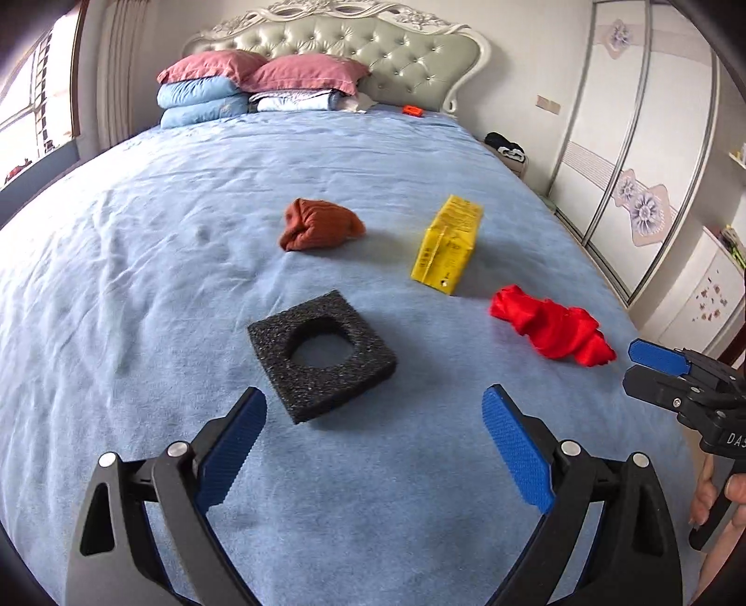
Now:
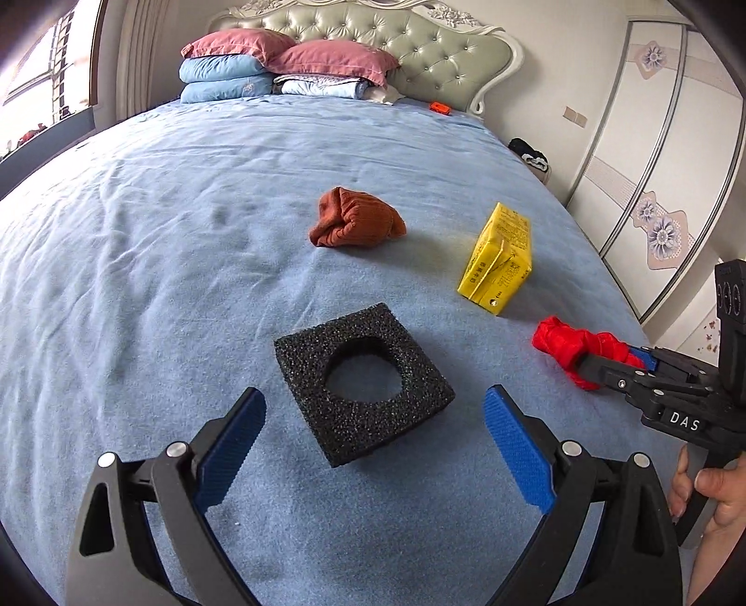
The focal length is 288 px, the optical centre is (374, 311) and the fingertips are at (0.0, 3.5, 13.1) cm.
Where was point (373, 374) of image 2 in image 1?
[329, 348]
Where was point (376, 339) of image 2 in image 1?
[329, 318]
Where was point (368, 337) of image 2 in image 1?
[322, 318]
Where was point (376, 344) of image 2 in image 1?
[331, 323]
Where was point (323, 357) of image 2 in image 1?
[285, 335]
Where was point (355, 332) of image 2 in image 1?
[312, 314]
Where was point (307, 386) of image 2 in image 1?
[271, 357]
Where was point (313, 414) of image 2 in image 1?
[275, 378]
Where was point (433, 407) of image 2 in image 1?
[376, 369]
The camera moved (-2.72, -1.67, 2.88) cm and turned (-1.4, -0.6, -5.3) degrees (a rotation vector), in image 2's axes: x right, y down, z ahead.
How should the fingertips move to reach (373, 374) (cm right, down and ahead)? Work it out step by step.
In image 1: (329, 348)
Lens distortion: small
With the camera's turn undone = (329, 348) rotated by (1.4, 0.6, 5.3) degrees = (329, 337)
Disparity in x = 329 - 373 = -44 px
Pixels from centre = 329 - 374 = -45 px
Depth = (focal length · move right - pixels from centre · move ahead) / disparity = (288 · (-2.72) - (-45) · 2.88) / (-44) = (-783.36 - (-129.6)) / (-44) = -653.76 / (-44) = 14.9 cm
Right of the camera = (x - centre x) · depth / focal length = (373 - 374) · 14.9 / 288 = -0.1 cm
Down from the camera = (y - centre y) · depth / focal length = (374 - 311) · 14.9 / 288 = 3.3 cm
From the fingertips = (right, down, depth) - fingertips = (-0.1, 3.3, 14.9) - (0.0, 3.5, 13.1) = (-0.1, -0.2, 1.8) cm
Between the fingers? no
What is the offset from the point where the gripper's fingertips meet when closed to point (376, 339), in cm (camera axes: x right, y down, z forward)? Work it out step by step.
In image 1: (329, 318)
Lens distortion: small
With the camera's turn undone = (329, 318) rotated by (1.4, 0.6, 5.3) degrees = (332, 307)
Disparity in x = 332 - 376 = -44 px
Pixels from centre = 332 - 374 = -42 px
Depth = (focal length · move right - pixels from centre · move ahead) / disparity = (288 · (-2.72) - (-42) · 2.88) / (-44) = (-783.36 - (-120.96)) / (-44) = -662.4 / (-44) = 15.1 cm
Right of the camera = (x - centre x) · depth / focal length = (376 - 374) · 15.1 / 288 = 0.1 cm
Down from the camera = (y - centre y) · depth / focal length = (339 - 311) · 15.1 / 288 = 1.5 cm
From the fingertips = (right, down, depth) - fingertips = (0.1, 1.5, 15.1) - (0.0, 3.5, 13.1) = (0.1, -2.0, 2.0) cm
Between the fingers? no
